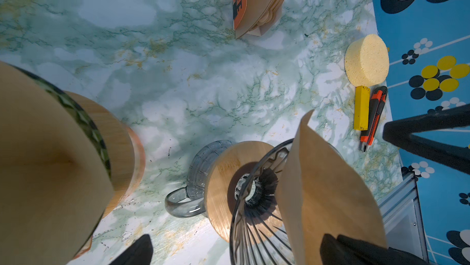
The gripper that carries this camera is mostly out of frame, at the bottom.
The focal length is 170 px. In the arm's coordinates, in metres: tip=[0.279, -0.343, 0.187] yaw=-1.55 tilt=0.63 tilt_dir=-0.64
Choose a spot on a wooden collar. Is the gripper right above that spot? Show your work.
Wooden collar: pixel (223, 187)
Where the gripper would land: (231, 241)
Error right in the picture ≈ 0.019 m (measured in the arm's xy plane; from this camera angle, the point appears left of the landing spot)
Error up in the picture ≈ 0.014 m
Picture right, in the arm's axes = (cos(yaw), sin(yaw)) = (cos(-1.55), sin(-1.55)) = (0.021, -1.000)
Picture up, in the arm's axes = (-sin(yaw), cos(yaw)) = (1.000, 0.021)
Move = error right * picture right + error up * picture up = 0.019 * (0.021, -1.000) + 0.014 * (1.000, 0.021) = (0.014, -0.019) m
Target = tip + move = (0.279, -0.343) + (0.014, -0.019) = (0.293, -0.362) m
Length of the move = sqrt(0.014^2 + (-0.019)^2) = 0.024 m
Lined up (within 0.02 m)? 0.024 >= 0.02, so no
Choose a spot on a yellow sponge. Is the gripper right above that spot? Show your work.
Yellow sponge: pixel (366, 58)
Where the gripper would land: (231, 241)
Error right in the picture ≈ 0.357 m
Error up in the picture ≈ 0.219 m
Picture right, in the arm's axes = (cos(yaw), sin(yaw)) = (cos(-1.55), sin(-1.55)) = (0.021, -1.000)
Picture up, in the arm's axes = (-sin(yaw), cos(yaw)) = (1.000, 0.021)
Move = error right * picture right + error up * picture up = 0.357 * (0.021, -1.000) + 0.219 * (1.000, 0.021) = (0.226, -0.352) m
Target = tip + move = (0.279, -0.343) + (0.226, -0.352) = (0.505, -0.695) m
Length of the move = sqrt(0.226^2 + (-0.352)^2) = 0.418 m
Lined up (within 0.02 m)? 0.418 >= 0.02, so no
